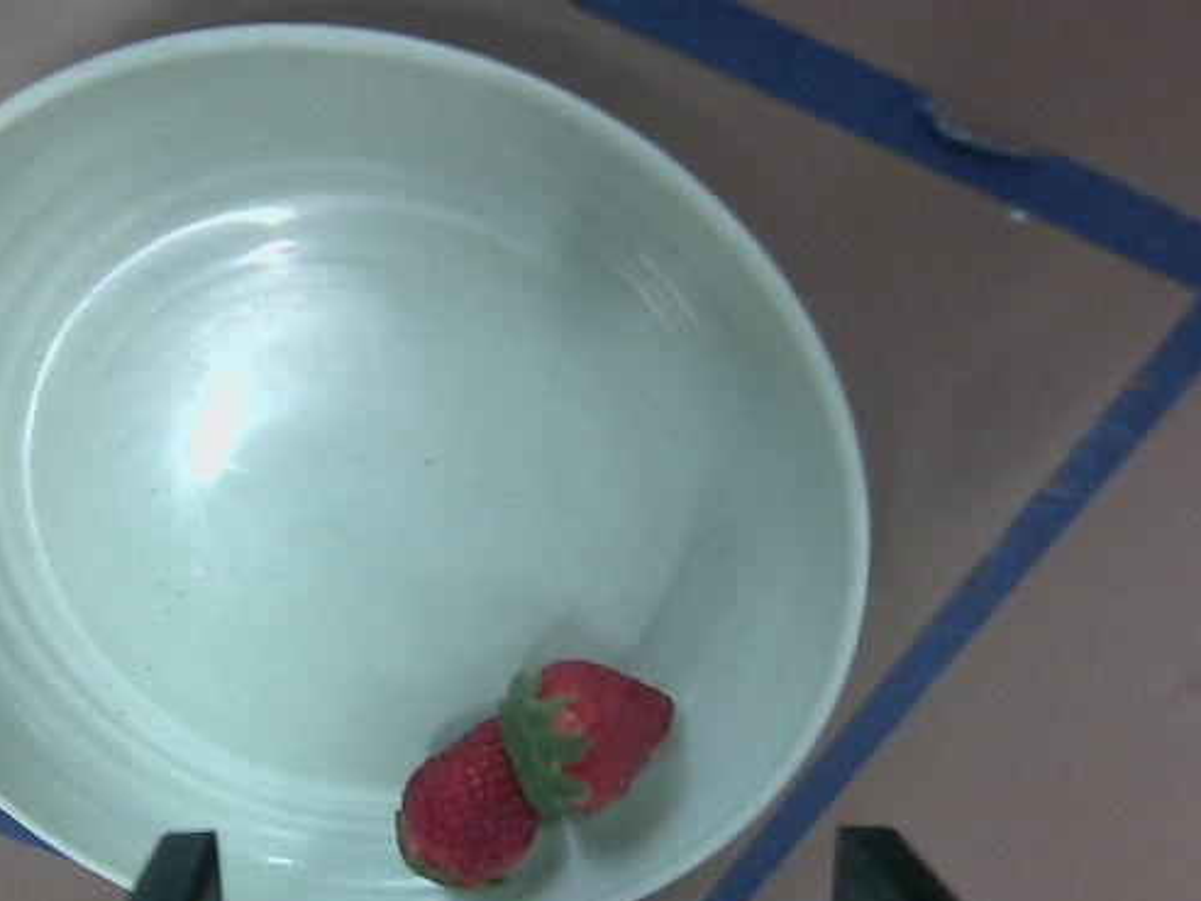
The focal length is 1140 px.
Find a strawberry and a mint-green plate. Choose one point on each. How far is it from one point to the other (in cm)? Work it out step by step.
Strawberry: pixel (584, 726), depth ≈ 22.1 cm
Mint-green plate: pixel (296, 384), depth ≈ 21.3 cm
Offset across the image ≈ 8.5 cm
Depth offset = 22.1 − 21.3 = 0.8 cm
Straight-line distance = √(offset across the image² + depth offset²) = √(8.5² + 0.8²) = 8.5 cm
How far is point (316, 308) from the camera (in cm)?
20.4
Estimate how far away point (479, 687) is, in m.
0.25
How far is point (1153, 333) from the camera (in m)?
0.19
